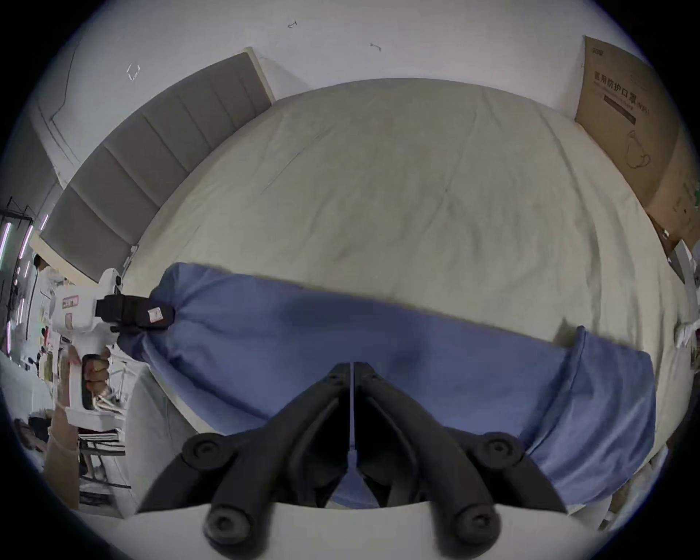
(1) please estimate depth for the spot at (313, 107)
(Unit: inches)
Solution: Seen from the camera, the spot at (313, 107) lies at a depth of 19.7 inches.
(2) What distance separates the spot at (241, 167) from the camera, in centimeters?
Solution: The spot at (241, 167) lies at roughly 37.8 centimeters from the camera.
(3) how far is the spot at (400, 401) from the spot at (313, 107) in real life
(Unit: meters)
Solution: Taking depth into account, the spot at (313, 107) and the spot at (400, 401) are 0.746 meters apart.
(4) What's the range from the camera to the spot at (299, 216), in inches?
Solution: In camera coordinates, the spot at (299, 216) has a depth of 9.6 inches.
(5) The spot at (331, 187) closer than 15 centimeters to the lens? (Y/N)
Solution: N
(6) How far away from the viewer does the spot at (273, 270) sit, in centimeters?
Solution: In this image, the depth of the spot at (273, 270) is roughly 21.6 centimeters.
